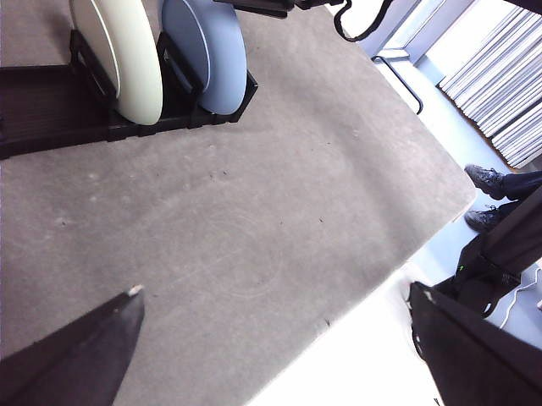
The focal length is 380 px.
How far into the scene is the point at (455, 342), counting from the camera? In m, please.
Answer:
0.094
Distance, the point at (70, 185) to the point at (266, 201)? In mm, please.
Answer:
249
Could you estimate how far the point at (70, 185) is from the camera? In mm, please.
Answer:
426
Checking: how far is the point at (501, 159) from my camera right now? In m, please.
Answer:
3.257
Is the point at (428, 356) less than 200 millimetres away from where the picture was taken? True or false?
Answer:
true
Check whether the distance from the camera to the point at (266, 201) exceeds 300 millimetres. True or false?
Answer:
true
